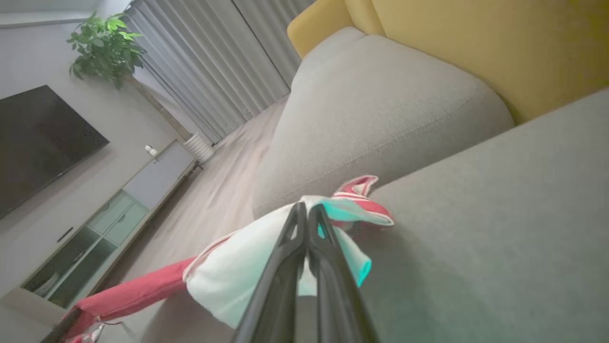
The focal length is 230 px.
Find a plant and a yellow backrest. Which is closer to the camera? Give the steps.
Plant: pixel (108, 60), depth ~ 265.1 cm
Yellow backrest: pixel (529, 44), depth ~ 30.8 cm
Compare the depths: 30.8 < 265.1
Closer to the camera: yellow backrest
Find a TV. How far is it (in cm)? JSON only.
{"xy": [49, 138], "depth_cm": 200.0}
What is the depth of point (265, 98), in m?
3.680
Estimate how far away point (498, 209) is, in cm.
18.2
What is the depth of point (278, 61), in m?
3.352
